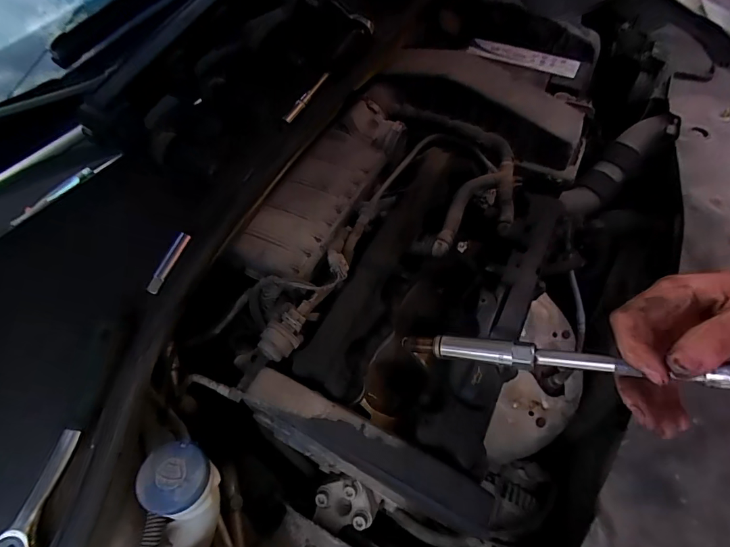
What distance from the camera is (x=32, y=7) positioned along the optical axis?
1195mm

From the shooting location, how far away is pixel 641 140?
0.683m

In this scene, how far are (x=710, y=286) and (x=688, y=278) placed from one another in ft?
0.042

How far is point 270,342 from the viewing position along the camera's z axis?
0.418 m

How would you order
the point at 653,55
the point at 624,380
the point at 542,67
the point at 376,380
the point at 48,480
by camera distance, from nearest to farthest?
the point at 624,380 → the point at 48,480 → the point at 376,380 → the point at 542,67 → the point at 653,55

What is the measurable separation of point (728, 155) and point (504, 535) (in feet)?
2.078

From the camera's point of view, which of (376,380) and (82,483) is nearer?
(82,483)

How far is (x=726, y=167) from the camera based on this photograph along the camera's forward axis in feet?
1.928

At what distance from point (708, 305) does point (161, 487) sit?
41.8 cm

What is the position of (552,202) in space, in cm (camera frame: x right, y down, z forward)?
(26.7, -10.1, 57.9)

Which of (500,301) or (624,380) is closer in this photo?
(624,380)

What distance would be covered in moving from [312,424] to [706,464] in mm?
378

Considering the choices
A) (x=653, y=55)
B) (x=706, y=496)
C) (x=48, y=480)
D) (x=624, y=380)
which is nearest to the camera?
(x=624, y=380)

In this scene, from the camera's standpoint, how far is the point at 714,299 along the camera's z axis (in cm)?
25.9

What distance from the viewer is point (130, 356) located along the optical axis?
34.1 cm

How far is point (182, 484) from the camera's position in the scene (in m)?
0.332

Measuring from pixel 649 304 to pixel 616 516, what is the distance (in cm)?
22.3

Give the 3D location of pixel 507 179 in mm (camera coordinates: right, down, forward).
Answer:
(182, -120, 520)

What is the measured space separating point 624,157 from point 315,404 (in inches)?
25.67

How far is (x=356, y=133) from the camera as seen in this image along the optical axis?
1.860 ft

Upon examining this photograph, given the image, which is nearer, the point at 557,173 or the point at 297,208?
the point at 297,208

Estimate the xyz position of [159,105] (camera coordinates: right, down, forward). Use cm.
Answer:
(-21.7, -17.8, 43.1)

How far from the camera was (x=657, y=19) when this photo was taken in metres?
0.829
